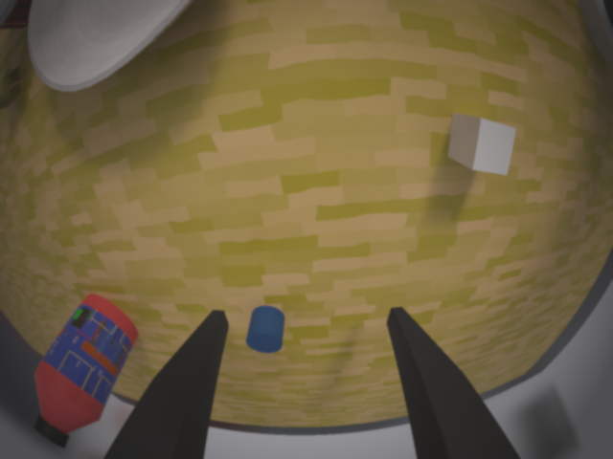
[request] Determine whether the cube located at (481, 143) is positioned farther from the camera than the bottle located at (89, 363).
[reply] no
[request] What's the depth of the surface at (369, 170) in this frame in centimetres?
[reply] 10.6cm
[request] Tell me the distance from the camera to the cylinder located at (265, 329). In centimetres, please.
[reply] 13.4cm
